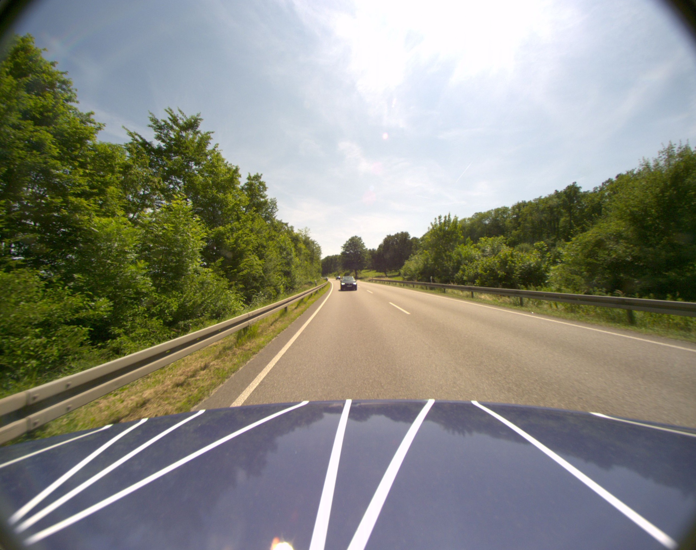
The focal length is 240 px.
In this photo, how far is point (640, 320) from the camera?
24.5 ft

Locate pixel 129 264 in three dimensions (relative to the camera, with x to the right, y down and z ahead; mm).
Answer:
(-5554, -346, 6180)

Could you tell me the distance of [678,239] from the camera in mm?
10160

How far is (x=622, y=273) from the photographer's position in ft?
34.1

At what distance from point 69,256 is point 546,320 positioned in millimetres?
13488

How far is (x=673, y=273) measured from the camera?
31.9 ft

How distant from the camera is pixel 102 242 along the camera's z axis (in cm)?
585

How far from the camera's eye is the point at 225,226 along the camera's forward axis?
1378 cm

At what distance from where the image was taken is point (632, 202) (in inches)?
415

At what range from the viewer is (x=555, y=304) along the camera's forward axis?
853 centimetres

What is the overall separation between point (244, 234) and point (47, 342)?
1088cm

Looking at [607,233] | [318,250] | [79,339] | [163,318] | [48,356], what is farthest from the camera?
[318,250]

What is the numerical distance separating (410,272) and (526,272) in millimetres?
17979

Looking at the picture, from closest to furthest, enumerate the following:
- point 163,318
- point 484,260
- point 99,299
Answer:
point 99,299 → point 163,318 → point 484,260

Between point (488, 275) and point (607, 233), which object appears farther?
point (488, 275)

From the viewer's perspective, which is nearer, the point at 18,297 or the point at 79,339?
the point at 18,297

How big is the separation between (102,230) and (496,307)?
13.7 meters

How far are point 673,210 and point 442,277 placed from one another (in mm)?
17022

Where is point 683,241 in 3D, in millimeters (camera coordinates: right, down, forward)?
(14285, -1528, 10457)

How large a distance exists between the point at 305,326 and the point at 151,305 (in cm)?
441

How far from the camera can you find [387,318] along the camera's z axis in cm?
940

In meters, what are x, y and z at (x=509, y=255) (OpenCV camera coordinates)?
(11.50, -1.61, 17.54)

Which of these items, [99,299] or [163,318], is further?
[163,318]
